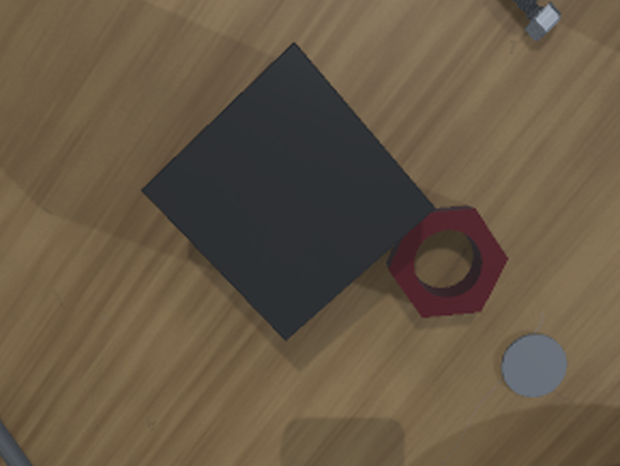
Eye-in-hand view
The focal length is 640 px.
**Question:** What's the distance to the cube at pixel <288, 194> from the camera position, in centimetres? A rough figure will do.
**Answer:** Looks like 16 centimetres.

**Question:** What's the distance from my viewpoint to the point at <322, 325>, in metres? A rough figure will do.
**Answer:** About 0.22 metres.

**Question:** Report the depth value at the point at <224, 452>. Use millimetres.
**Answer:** It's about 223 millimetres away.

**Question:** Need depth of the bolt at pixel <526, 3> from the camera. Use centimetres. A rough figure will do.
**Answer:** About 19 centimetres.

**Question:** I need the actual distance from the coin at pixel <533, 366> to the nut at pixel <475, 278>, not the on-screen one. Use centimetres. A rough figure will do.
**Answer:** Best guess: 4 centimetres.

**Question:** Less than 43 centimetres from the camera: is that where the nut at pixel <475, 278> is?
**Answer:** Yes

